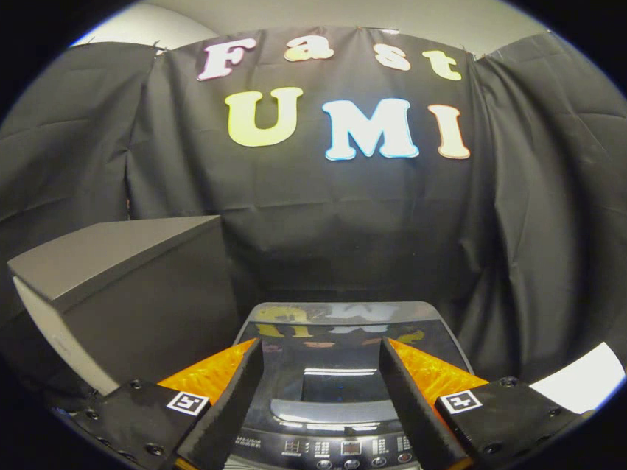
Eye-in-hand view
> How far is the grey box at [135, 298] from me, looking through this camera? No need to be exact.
It's about 0.21 m away.
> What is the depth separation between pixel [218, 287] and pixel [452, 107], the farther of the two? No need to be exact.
0.43 m.
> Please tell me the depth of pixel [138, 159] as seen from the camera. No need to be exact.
The camera is 0.78 m from pixel [138, 159].
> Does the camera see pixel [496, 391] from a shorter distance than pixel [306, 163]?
yes
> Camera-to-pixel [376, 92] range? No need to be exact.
0.81 m from the camera.
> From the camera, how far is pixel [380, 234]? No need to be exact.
Depth: 0.89 m.
